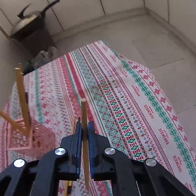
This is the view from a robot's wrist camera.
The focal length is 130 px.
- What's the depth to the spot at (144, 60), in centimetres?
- 73.4 centimetres.
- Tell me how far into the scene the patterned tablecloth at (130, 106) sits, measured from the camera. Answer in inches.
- 12.6 inches.
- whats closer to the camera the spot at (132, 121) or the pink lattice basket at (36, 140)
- The pink lattice basket at (36, 140).
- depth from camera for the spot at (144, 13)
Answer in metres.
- 1.029 metres.
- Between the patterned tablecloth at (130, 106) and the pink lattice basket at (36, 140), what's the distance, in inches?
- 9.1 inches.
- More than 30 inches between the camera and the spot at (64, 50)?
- Yes.
